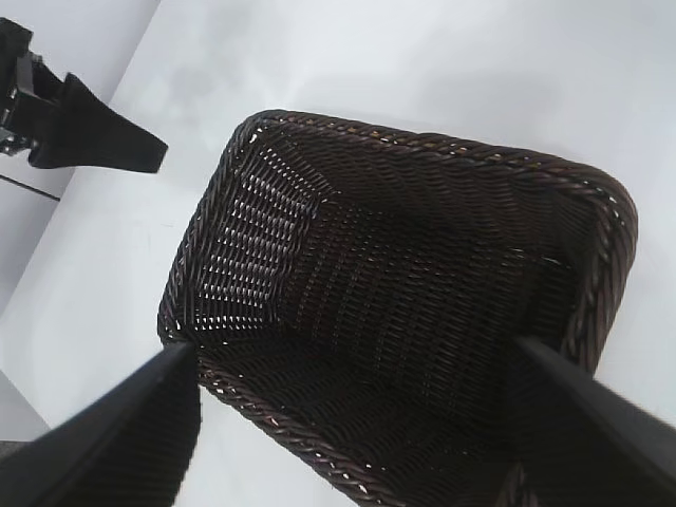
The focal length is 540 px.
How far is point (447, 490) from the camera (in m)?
0.263
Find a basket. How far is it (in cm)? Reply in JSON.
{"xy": [362, 269], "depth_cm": 42.4}
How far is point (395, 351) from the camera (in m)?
0.384
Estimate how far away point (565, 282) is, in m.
0.346
